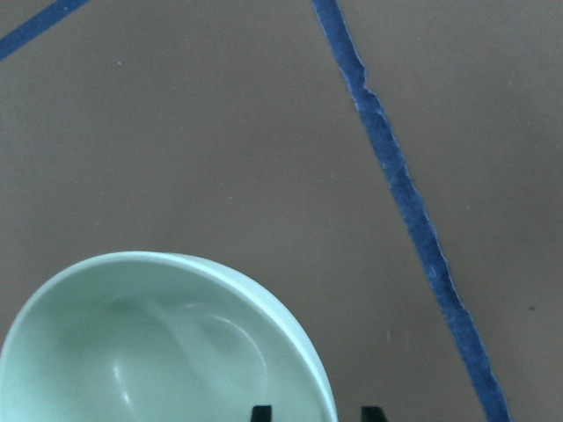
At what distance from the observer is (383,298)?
0.173 meters

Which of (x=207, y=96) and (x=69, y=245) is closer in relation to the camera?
(x=207, y=96)

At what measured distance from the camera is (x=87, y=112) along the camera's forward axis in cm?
20.3

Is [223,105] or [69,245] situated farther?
[69,245]

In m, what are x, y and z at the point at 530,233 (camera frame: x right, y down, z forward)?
(0.097, 0.009, 0.158)

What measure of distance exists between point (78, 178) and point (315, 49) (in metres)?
0.133

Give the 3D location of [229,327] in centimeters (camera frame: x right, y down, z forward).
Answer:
(-2.4, 5.2, 18.0)

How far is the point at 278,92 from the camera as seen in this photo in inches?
7.04

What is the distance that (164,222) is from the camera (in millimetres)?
197

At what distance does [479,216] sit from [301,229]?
0.073 meters

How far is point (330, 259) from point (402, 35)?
0.320 feet

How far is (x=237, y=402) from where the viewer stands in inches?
7.12

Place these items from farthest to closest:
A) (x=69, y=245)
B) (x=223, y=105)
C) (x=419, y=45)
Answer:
(x=69, y=245), (x=223, y=105), (x=419, y=45)

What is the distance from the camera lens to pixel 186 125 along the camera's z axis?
19.1cm

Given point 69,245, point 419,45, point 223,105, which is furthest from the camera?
point 69,245

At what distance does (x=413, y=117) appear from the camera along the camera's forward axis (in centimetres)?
16.5

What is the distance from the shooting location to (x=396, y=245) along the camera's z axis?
0.171m

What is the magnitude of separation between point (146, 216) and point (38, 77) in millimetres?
94

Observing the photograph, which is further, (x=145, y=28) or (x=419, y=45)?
(x=145, y=28)

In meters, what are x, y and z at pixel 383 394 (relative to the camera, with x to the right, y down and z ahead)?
(0.044, 0.080, 0.176)

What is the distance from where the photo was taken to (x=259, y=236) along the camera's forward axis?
7.30 inches

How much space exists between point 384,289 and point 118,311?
0.374 ft

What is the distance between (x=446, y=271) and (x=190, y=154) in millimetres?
124
